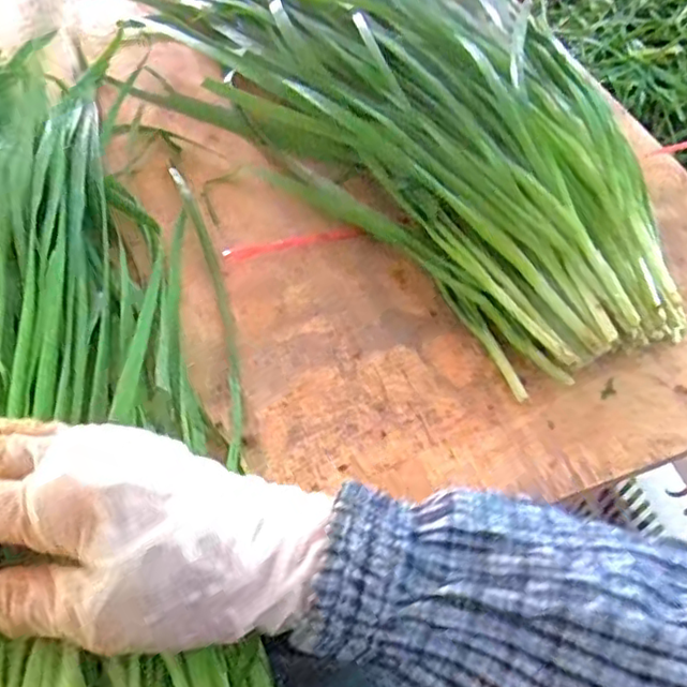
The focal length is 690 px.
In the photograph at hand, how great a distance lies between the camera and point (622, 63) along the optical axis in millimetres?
1280

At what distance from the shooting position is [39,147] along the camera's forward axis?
1.244 feet

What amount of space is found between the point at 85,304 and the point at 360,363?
0.14 m

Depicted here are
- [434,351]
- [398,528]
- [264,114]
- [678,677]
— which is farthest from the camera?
[264,114]

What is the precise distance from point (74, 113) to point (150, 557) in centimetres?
31.5

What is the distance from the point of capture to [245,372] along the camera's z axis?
1.116 feet

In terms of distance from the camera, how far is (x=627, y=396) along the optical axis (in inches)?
14.06

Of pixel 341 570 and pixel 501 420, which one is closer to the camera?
pixel 341 570

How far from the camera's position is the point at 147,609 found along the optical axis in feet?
0.68

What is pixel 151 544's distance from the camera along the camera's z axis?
20.8cm

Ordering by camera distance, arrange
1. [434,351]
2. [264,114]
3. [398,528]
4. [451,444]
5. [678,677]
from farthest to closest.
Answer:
[264,114] > [434,351] > [451,444] > [398,528] > [678,677]

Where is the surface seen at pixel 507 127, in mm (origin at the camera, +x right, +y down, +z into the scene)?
(91, -120, 376)

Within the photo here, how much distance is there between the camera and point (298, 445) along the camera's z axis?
0.32 metres

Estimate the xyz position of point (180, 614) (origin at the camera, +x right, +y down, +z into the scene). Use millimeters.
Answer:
(-49, 81, 210)

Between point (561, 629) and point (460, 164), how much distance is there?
0.25 metres

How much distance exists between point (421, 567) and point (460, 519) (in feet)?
0.07

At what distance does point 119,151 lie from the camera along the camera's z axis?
0.41m

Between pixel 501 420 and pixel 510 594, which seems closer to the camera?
pixel 510 594

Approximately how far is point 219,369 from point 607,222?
0.699 ft

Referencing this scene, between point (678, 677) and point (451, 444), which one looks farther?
point (451, 444)

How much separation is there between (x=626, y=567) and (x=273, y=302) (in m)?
0.21

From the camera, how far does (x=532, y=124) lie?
37.3 cm

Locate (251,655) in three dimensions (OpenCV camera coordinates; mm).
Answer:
(-34, 113, 254)
